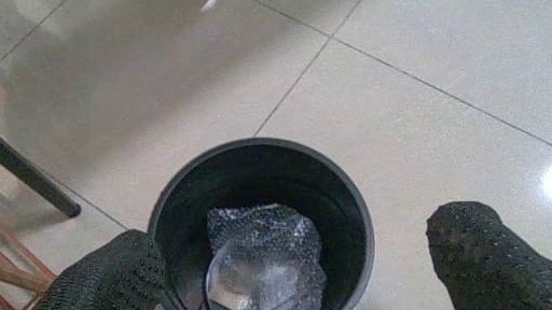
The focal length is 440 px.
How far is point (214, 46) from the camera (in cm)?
86.0
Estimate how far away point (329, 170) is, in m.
0.508
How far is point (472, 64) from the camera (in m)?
0.847
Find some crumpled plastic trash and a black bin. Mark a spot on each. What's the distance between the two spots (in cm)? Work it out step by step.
Crumpled plastic trash: pixel (266, 273), depth ≈ 67.1 cm
Black bin: pixel (352, 225), depth ≈ 51.5 cm
Offset in the image plane ≈ 12.6 cm
Depth offset = 67.1 - 51.5 = 15.6 cm
Distance = √(offset in the image plane² + depth offset²) = √(12.6² + 15.6²) = 20.1 cm
